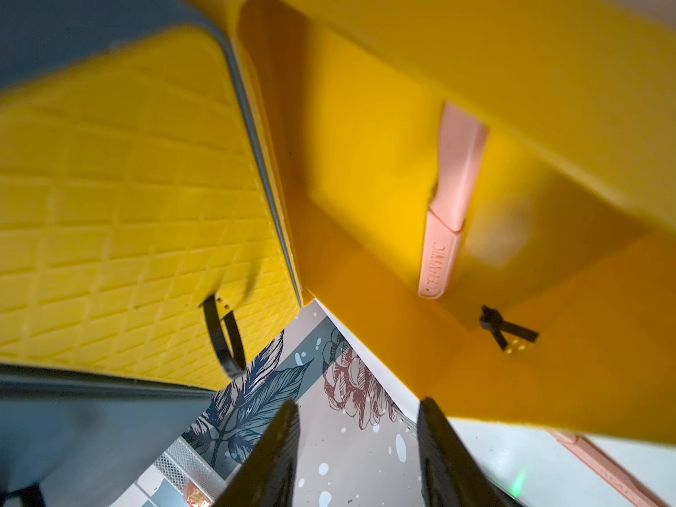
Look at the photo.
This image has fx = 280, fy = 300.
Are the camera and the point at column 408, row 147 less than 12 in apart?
yes

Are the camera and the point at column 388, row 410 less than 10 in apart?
no

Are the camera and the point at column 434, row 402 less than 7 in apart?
yes

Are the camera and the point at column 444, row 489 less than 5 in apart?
yes

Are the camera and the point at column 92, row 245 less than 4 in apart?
yes

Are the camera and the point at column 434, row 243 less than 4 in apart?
no

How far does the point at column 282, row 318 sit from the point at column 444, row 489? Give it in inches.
5.5 in

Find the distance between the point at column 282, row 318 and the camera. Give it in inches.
7.6 in

